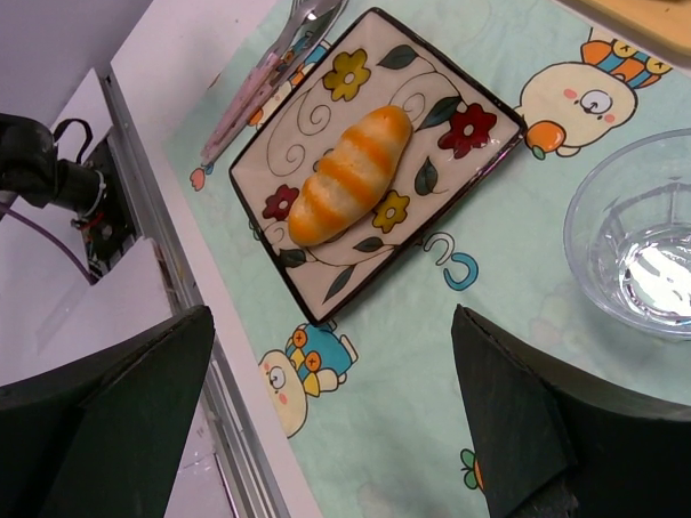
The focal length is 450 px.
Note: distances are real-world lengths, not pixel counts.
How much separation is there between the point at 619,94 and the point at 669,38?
0.04 m

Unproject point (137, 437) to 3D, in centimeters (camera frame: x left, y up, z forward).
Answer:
(4.4, -3.8, 9.3)

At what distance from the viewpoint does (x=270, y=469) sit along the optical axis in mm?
353

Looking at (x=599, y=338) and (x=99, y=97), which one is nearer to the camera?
(x=599, y=338)

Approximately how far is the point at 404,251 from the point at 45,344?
56.5cm

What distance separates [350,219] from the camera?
0.34m

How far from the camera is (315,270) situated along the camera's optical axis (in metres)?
0.36

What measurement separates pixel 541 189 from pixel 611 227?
0.232 ft

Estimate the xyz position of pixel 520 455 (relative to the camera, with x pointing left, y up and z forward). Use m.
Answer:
(-0.037, -0.042, 0.094)

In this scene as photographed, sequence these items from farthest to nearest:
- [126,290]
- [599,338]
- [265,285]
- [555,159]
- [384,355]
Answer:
1. [126,290]
2. [265,285]
3. [384,355]
4. [555,159]
5. [599,338]

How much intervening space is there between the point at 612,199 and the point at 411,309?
15.2cm

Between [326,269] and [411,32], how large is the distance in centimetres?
20.7

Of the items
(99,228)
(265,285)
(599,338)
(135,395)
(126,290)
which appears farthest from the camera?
(99,228)

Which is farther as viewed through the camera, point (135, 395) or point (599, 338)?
point (599, 338)

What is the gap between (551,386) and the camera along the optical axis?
83mm

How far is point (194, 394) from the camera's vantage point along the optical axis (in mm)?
130

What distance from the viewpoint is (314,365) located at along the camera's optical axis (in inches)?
14.00

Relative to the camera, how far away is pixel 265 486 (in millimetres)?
352

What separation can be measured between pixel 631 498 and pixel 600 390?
0.075ft

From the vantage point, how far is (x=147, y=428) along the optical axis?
98 mm

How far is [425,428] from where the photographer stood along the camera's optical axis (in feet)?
0.96

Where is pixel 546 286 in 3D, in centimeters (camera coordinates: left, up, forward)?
(-12.4, -1.7, 27.3)

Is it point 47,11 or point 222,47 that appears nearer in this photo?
point 222,47
